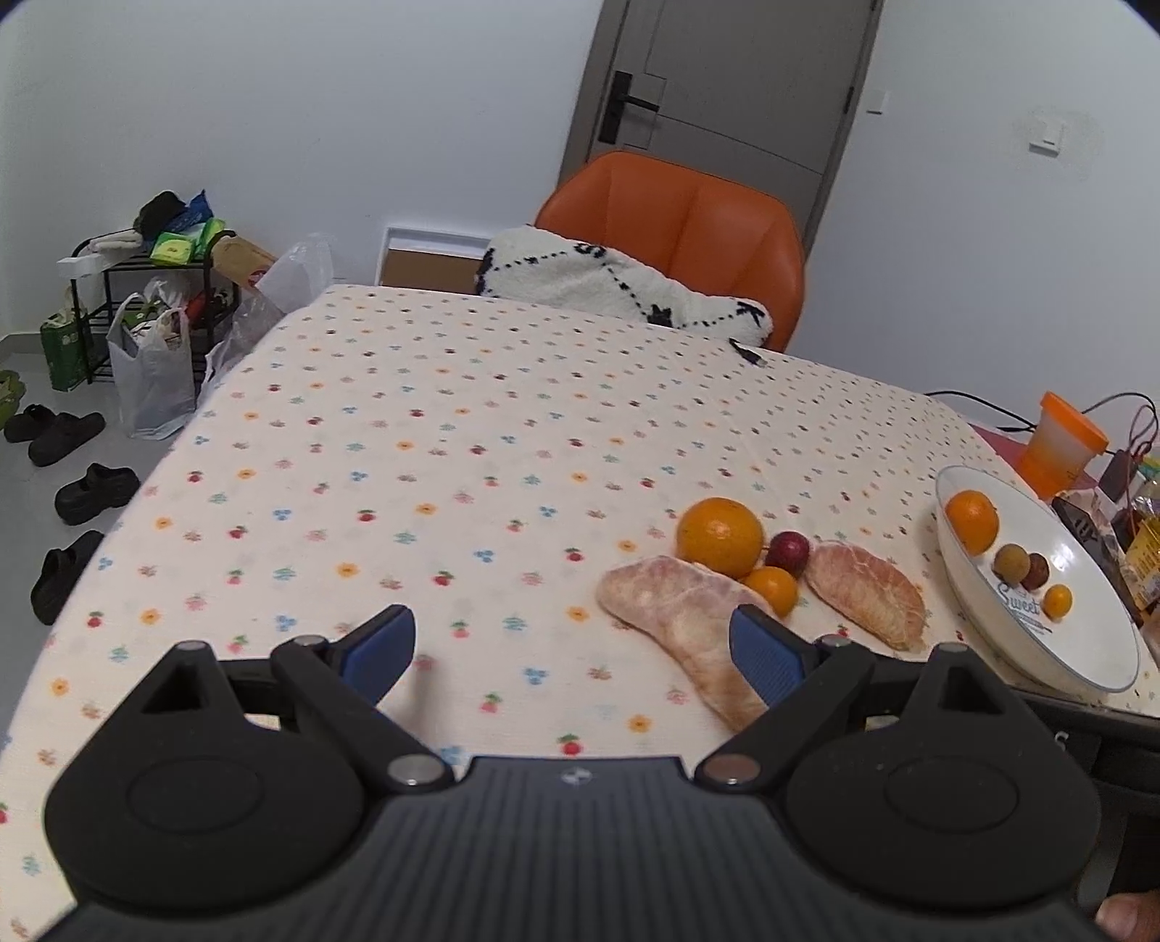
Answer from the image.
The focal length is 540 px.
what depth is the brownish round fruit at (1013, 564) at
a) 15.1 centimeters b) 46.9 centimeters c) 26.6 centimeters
c
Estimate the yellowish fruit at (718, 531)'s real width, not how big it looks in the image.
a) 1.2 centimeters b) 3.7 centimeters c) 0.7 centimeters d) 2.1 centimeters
b
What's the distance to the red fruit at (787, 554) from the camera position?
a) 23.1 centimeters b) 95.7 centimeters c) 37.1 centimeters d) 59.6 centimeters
a
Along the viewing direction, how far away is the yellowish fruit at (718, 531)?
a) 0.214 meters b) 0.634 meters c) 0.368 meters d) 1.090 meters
a
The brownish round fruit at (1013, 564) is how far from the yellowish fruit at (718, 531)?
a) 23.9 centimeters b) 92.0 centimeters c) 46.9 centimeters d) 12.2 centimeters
a
